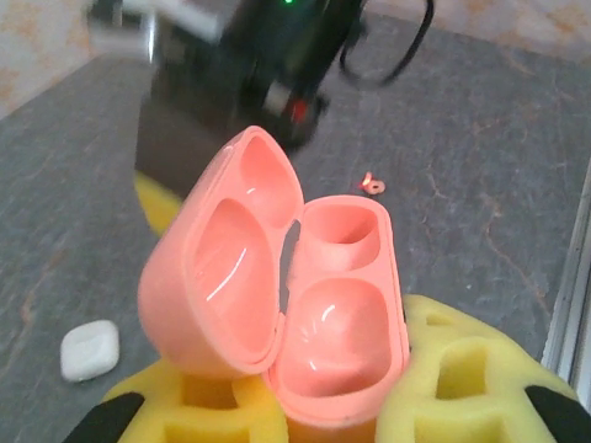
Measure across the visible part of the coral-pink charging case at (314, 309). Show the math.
Actual size: about 3.8 cm
Edges: (174, 220), (404, 366)
Apparent size = sqrt((404 - 174)^2 + (366 - 220)^2) = 272 px
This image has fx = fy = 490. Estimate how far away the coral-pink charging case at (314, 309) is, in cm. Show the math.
Distance = focal length * actual size / apparent size = 490 * 3.8 / 272 = 6.8 cm
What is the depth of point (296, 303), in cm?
8.1
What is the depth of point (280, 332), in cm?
7.1
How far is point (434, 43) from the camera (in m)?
0.752
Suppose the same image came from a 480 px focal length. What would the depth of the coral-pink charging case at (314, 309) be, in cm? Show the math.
Distance = focal length * actual size / apparent size = 480 * 3.8 / 272 = 6.7 cm
